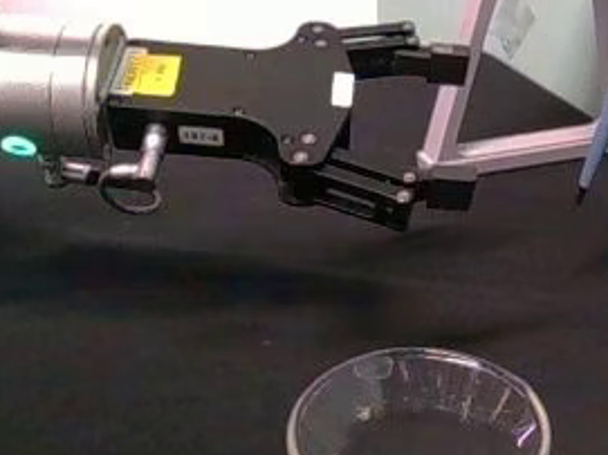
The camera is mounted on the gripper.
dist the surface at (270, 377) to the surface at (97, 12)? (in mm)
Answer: Roughly 776 mm
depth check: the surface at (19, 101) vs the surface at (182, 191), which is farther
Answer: The surface at (182, 191)
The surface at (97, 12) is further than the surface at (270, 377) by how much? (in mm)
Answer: Roughly 670 mm
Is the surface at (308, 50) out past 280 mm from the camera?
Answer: Yes
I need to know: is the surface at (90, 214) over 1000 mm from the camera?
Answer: No
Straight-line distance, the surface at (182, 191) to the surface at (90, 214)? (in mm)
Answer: Roughly 59 mm
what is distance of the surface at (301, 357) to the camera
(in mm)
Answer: Roughly 415 mm
